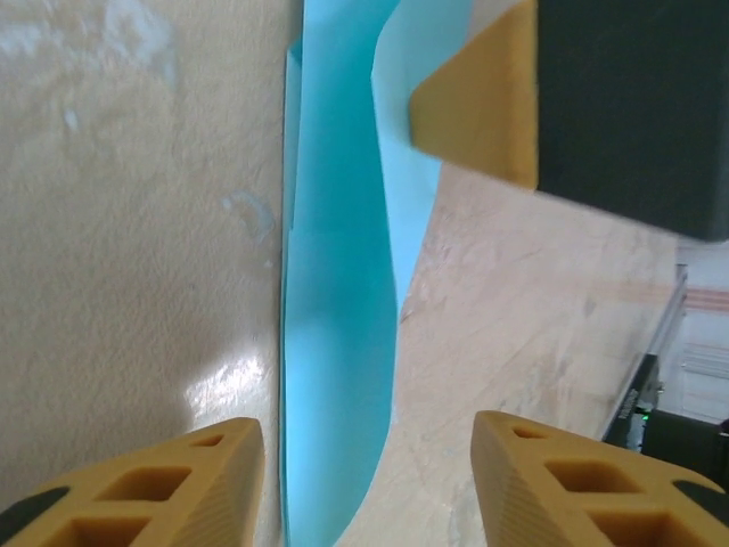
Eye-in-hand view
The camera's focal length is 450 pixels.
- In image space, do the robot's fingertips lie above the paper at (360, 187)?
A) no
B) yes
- A
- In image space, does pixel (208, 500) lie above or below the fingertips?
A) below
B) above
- A
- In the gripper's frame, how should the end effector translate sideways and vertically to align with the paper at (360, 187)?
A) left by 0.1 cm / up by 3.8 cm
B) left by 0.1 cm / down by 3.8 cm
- A
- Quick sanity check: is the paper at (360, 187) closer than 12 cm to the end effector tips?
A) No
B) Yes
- B
